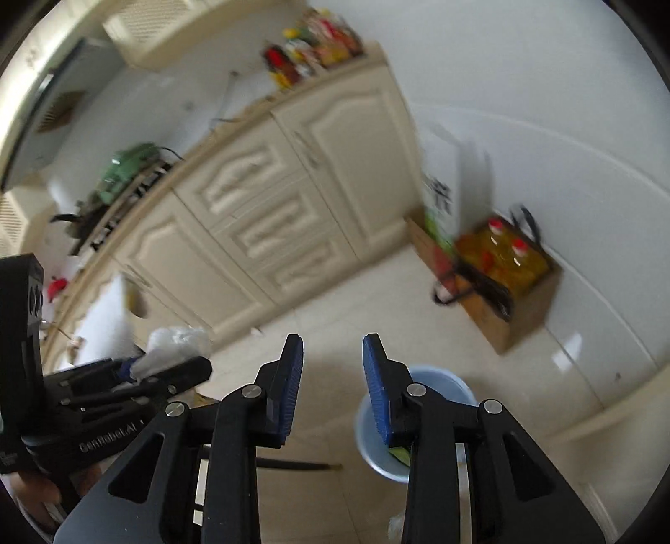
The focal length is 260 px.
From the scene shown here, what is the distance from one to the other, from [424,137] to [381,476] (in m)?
0.862

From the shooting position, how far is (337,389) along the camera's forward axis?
2.473ft

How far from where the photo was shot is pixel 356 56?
57.3 centimetres

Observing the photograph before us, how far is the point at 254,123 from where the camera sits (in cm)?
60.3

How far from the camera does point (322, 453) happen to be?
2.046 ft

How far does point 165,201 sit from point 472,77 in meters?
0.870

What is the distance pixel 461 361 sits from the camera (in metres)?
0.636

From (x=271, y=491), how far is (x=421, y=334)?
0.703 meters

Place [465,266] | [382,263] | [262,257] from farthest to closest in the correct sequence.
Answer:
[382,263] → [262,257] → [465,266]

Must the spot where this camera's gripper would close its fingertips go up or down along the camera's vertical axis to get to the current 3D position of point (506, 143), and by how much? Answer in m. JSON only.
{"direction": "up", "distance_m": 0.307}

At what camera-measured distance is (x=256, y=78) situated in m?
0.884

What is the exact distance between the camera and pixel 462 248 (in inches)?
23.64

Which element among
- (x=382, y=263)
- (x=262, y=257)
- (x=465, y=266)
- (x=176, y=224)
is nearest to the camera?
(x=465, y=266)

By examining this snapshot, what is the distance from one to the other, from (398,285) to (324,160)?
0.508 m

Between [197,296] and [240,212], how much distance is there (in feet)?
1.282

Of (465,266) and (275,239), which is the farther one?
(275,239)

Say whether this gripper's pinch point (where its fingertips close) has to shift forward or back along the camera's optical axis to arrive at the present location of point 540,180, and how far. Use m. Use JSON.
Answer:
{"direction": "forward", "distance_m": 0.219}

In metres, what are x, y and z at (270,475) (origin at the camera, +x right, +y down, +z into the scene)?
(-0.185, 0.640, 0.617)

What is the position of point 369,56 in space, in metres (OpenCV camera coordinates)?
(0.119, -0.632, 0.539)

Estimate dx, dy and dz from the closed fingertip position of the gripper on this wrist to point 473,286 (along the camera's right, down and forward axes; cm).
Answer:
(30.7, -1.1, 35.8)

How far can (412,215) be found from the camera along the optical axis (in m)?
0.903

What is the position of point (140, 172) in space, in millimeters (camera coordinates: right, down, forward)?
(-660, -359, 670)

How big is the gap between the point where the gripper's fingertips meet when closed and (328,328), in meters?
0.821

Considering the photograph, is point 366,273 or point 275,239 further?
point 366,273

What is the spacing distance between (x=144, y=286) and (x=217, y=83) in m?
0.935

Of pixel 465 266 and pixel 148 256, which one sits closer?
pixel 465 266

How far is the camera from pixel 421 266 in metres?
0.927
